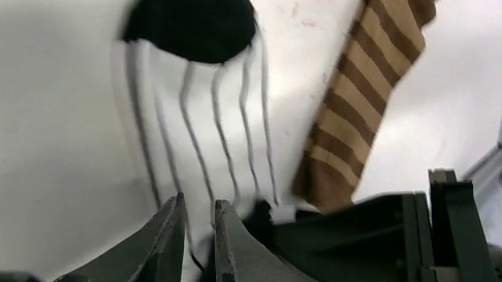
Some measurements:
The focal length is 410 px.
### A speaker who always confuses left and right asks for 'the left one' of the brown-and-tan striped sock seen at 380,54 and the small white sock seen at 201,116 in this picture. Which do they actually want, the small white sock seen at 201,116 or the brown-and-tan striped sock seen at 380,54?
The brown-and-tan striped sock

### Switching sharp focus from the small white sock seen at 201,116 to the brown-and-tan striped sock seen at 380,54, should the focus distance move farther or nearer?
Farther

### When painting this scene from back to front, would the small white sock seen at 201,116 be painted after the brown-and-tan striped sock seen at 380,54?
Yes

### If y increases upward from the bottom of the image, is the y of the small white sock seen at 201,116 minus the y of the brown-and-tan striped sock seen at 380,54 negative or positive?
Negative

### If the camera were centred on the small white sock seen at 201,116 and should pan to centre the brown-and-tan striped sock seen at 380,54, which pan direction would be an error, right or left?
Left

